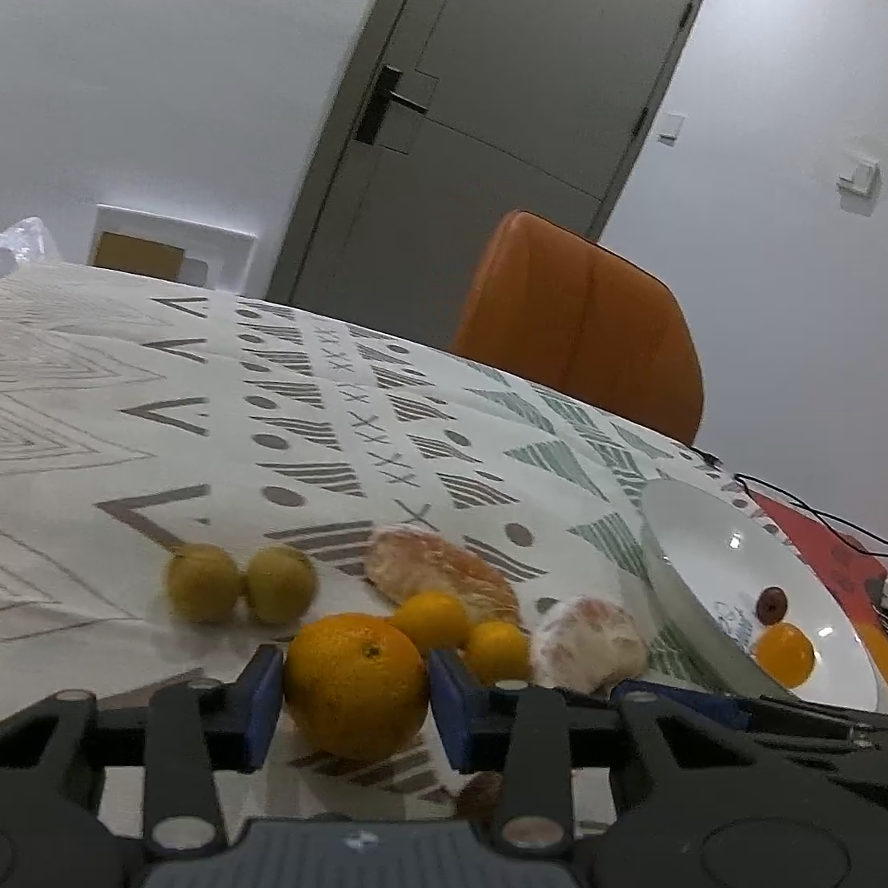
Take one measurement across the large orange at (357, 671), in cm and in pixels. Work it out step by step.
Real size: about 3.6 cm
Opposite edges: (350, 759), (362, 614)
Size in pixels = sqrt((362 - 350)^2 + (759 - 614)^2) = 145 px
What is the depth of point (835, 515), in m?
0.818
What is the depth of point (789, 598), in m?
0.341
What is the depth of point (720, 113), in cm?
109.6
